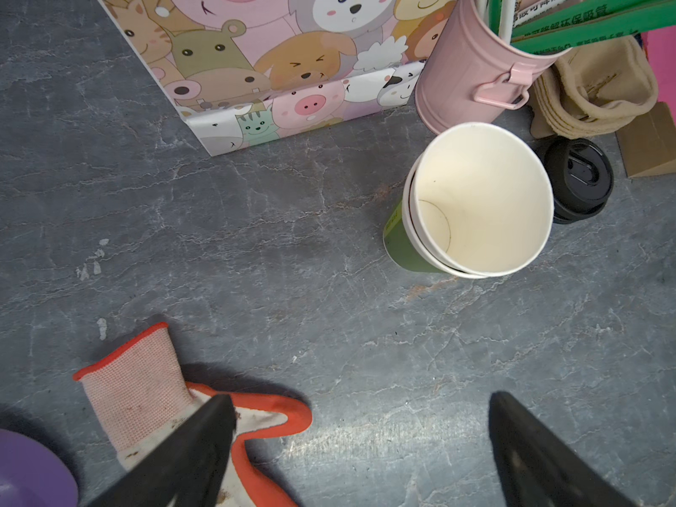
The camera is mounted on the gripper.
**I'd like to know which is nearer the camera: the bag seen at (252,65) or pixel (372,197).**
bag seen at (252,65)

**So is the glove seen at (143,394) further from the camera than 500 millimeters, would you say?**
No

**which one is more distant the bucket seen at (459,75) or pixel (238,31)**
bucket seen at (459,75)

**How far from the camera would you say pixel (346,86) is, in mm? Digits only.**
241

**Please compute the straight-line distance between pixel (372,197) and the bag seen at (252,65). (Unit: mm) Digits only.**
150

**What's the distance from my viewpoint to pixel (95,392), in mm? Digits only.**
227

